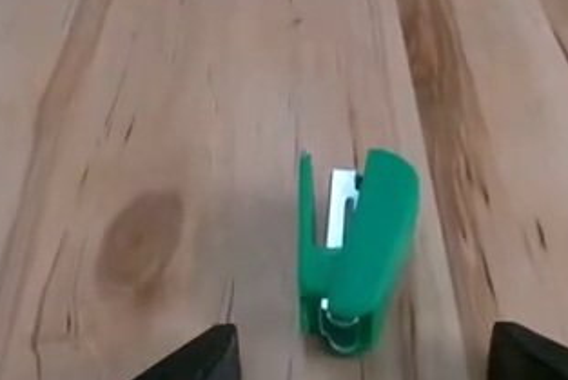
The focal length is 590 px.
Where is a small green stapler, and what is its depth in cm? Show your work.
Pixel: (356, 246)
Endpoints: (298, 252), (411, 252)
Apparent size = 411 - 298 = 113 px
True size: about 2.0 cm
Depth = focal length * true size / apparent size = 590 * 2.0 / 113 = 10.4 cm
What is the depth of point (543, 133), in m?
0.141
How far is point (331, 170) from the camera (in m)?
0.135
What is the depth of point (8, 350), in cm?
11.0
